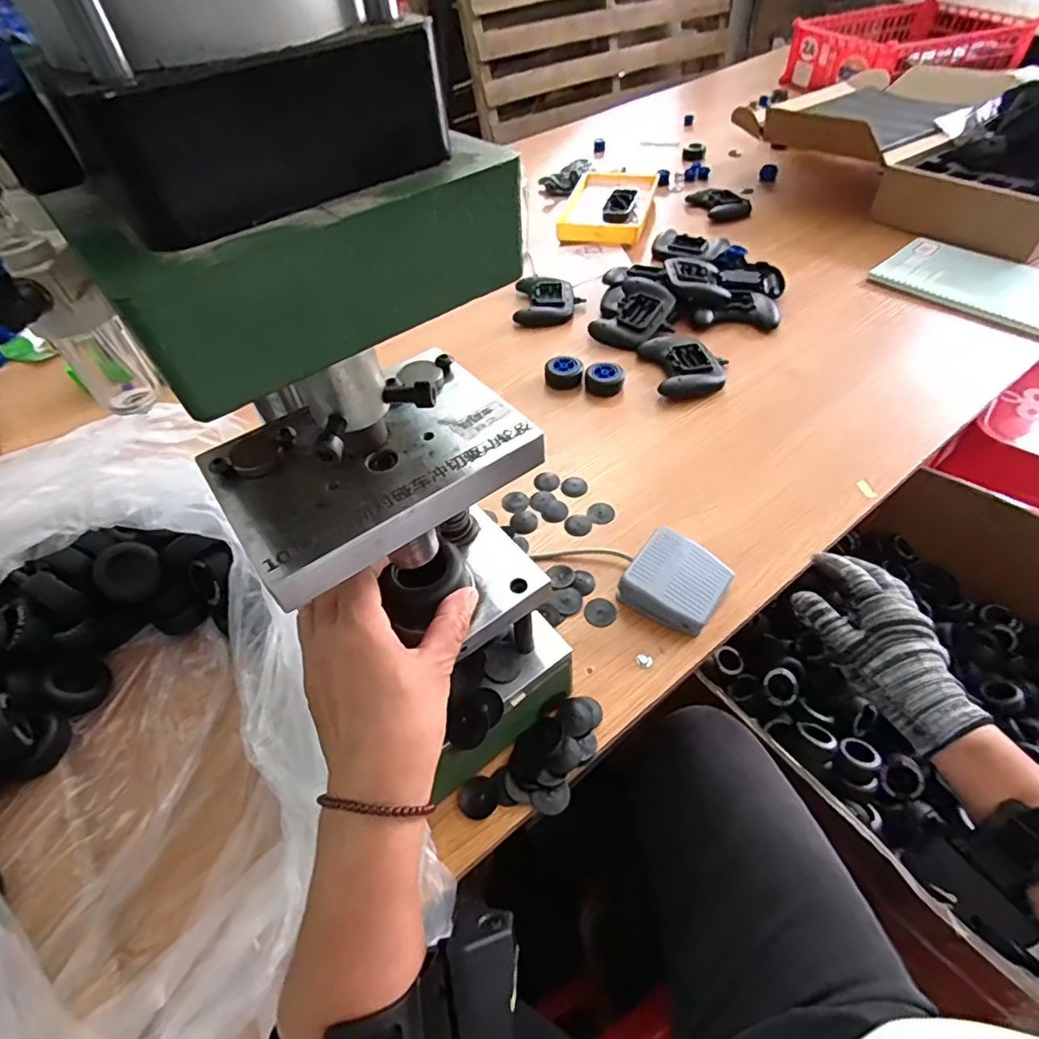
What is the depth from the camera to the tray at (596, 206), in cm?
111.1
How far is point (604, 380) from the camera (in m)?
0.746
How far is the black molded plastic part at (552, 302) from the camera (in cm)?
91.1
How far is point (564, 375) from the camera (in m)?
0.762
